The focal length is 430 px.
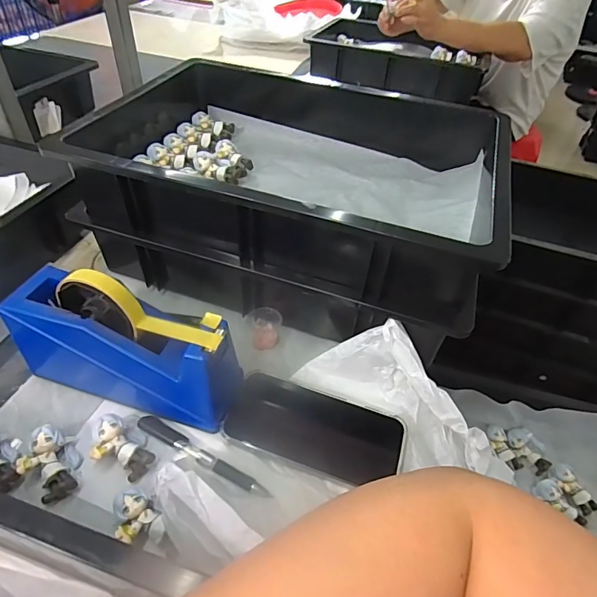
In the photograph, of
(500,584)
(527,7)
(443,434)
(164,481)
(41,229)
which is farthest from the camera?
(527,7)

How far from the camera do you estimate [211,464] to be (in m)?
0.372

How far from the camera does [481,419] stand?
24.34 inches

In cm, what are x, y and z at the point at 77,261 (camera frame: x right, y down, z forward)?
(-29.2, -4.9, 56.4)

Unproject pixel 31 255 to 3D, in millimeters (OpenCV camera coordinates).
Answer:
(-328, -52, 524)

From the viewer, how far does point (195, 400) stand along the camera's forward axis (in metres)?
0.379

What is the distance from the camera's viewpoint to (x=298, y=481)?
37.0cm

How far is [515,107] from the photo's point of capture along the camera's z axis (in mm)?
1331

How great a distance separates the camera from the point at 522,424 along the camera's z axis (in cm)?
62.4

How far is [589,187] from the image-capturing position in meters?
0.852

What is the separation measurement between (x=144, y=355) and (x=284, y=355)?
0.158 metres

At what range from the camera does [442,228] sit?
46.9 cm

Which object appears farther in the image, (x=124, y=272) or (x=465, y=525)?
(x=124, y=272)

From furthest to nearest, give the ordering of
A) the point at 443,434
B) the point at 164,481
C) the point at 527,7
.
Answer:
the point at 527,7 → the point at 443,434 → the point at 164,481

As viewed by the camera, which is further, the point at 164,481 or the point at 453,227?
the point at 453,227

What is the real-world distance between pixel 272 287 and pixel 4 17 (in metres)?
2.278

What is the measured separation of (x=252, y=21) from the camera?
3.951 ft

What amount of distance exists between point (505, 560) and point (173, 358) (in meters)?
0.272

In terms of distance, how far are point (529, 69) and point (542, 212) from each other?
18.42 inches

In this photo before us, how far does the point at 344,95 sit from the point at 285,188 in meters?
0.186

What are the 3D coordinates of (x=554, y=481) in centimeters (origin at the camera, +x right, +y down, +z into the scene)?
(33.1, 23.7, 55.3)

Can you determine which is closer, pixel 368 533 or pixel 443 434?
pixel 368 533

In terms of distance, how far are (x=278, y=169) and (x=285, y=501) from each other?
40.6 cm
